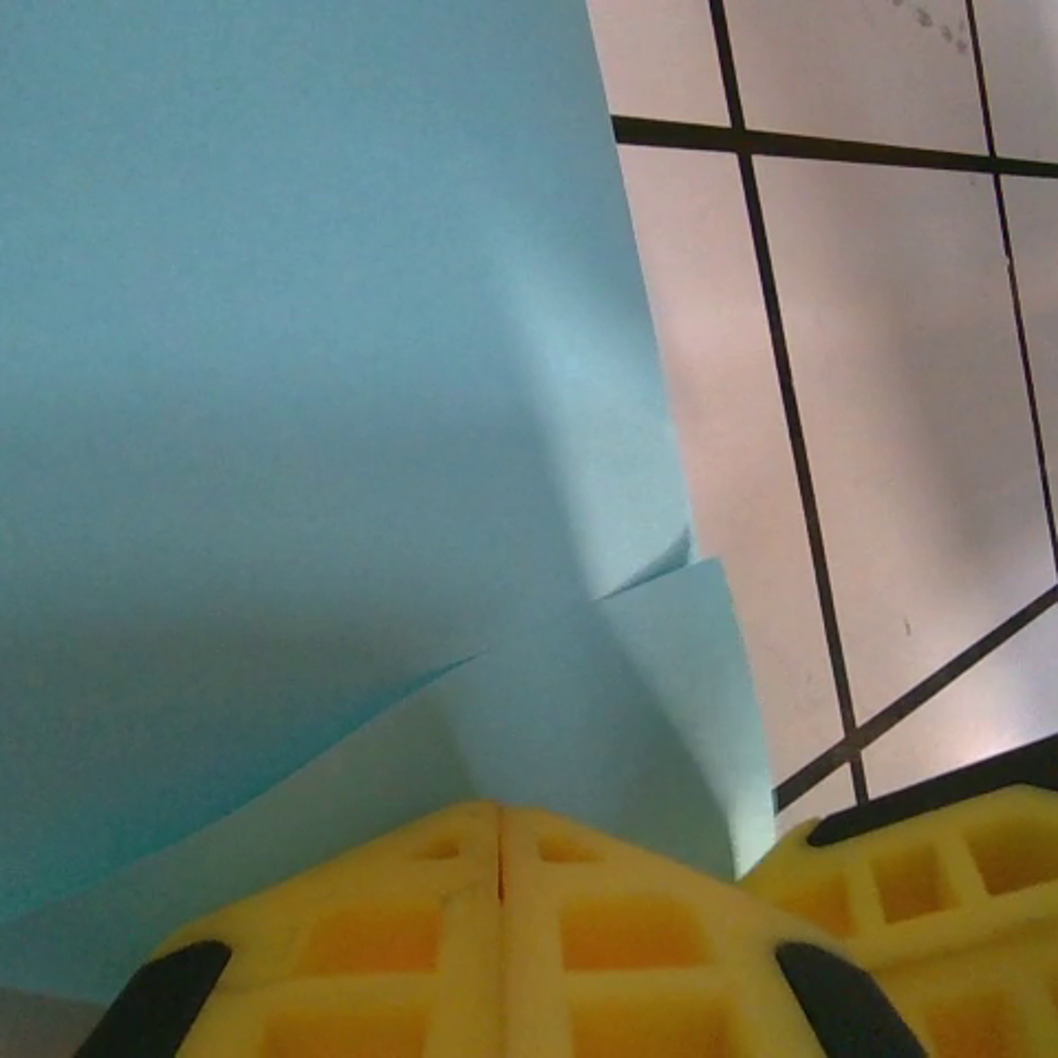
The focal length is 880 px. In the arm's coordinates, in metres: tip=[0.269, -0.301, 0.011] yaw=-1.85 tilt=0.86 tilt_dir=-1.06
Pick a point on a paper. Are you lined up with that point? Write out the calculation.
Paper: at (616, 715)
Spot straight below the gripper: (470, 845)
Offset right in the picture ≈ 0.023 m
Offset up in the picture ≈ 0.013 m
Picture right, in the arm's axes = (cos(yaw), sin(yaw)) = (cos(-1.85), sin(-1.85)) = (-0.276, -0.961)
Picture up, in the arm's axes = (-sin(yaw), cos(yaw)) = (0.961, -0.276)
Move = offset right × picture right + offset up × picture up = 0.023 × (-0.276, -0.961) + 0.013 × (0.961, -0.276) = (0.006, -0.026) m
Target = tip + move = (0.269, -0.301) + (0.006, -0.026) = (0.275, -0.327) m
Distance to move = √(0.006² + (-0.026)²) = 0.027 m
Lined up (within 0.02 m)? 0.027 ≥ 0.02, so no
